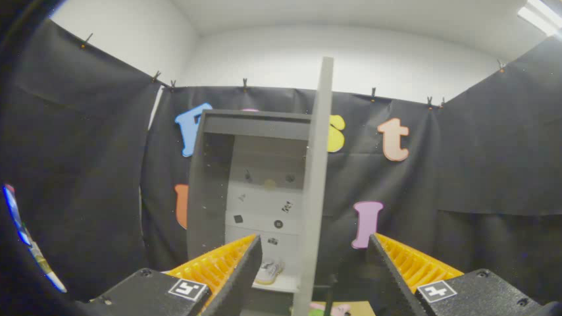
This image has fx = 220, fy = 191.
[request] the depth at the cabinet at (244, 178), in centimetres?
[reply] 90.7 cm.
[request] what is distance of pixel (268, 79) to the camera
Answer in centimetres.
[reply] 159.4 cm.
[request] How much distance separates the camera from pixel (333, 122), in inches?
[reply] 45.8 in.
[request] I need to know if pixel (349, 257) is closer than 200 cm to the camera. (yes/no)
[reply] Yes.
